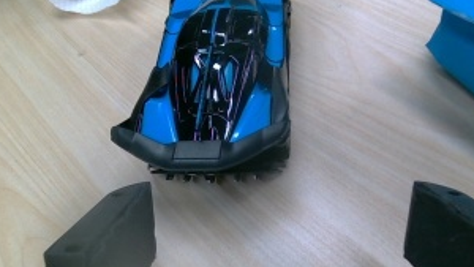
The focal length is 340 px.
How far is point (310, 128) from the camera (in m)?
0.160
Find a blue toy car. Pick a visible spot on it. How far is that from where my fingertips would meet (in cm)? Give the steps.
Where the fingertips would meet: at (277, 206), depth ≈ 11.2 cm
Blue toy car: at (206, 128), depth ≈ 13.2 cm
Ahead = object depth − fingertip depth = 13.2 − 11.2 = 2.0 cm
Right of the fingertips ≈ -2.6 cm
Down from the fingertips ≈ -2.8 cm
Straight-line distance = √(ahead² + right² + down²) = √(2.0² + (-2.6)² + (-2.8)²) = 4.3 cm
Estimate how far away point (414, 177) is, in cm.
13.9
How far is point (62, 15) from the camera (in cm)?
24.5
